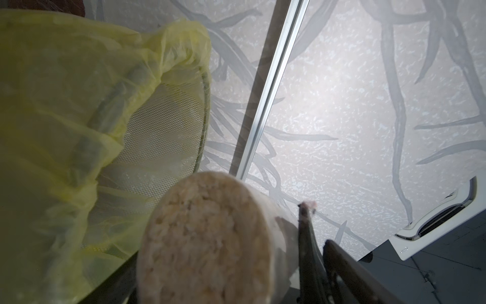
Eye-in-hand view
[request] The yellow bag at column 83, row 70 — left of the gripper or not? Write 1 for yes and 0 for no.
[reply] 1
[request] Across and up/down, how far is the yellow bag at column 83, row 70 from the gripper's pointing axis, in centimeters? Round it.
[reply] Left: 7 centimeters and up: 8 centimeters.
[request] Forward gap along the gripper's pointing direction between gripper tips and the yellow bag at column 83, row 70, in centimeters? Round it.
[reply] Roughly 2 centimeters.
